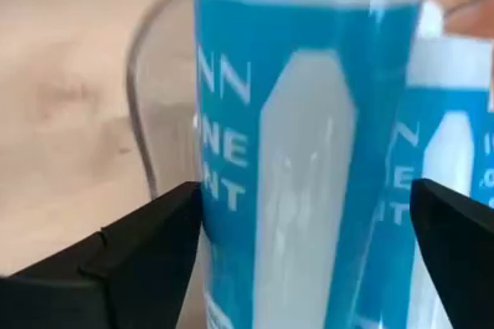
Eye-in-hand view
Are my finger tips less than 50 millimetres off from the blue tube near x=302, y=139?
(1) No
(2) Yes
(2) Yes
